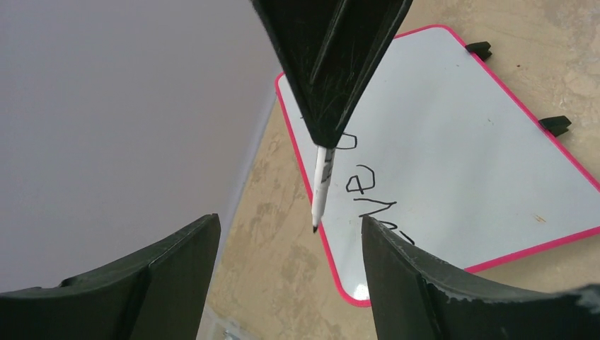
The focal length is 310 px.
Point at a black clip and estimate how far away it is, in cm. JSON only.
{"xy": [555, 124], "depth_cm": 33.3}
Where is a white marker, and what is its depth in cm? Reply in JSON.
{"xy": [325, 154], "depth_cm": 16.6}
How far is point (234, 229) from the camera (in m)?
0.729
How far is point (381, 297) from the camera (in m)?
0.109
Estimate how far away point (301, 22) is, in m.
0.126
